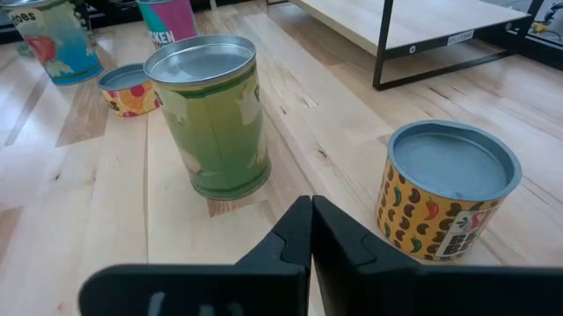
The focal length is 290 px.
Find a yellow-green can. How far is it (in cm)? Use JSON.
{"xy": [211, 123], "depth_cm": 17.0}
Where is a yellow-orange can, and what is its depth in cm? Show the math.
Pixel: (449, 202)
Endpoints: (387, 147), (486, 223)
Size in the image = sqrt((486 - 387)^2 + (223 - 147)^2) = 125 px
Physical size ≈ 6.3 cm
Distance = focal length * physical size / size in the image = 290 * 6.3 / 125 = 14.6 cm
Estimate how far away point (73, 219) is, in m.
0.21
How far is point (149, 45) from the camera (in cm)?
48.3
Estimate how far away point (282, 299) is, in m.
0.03
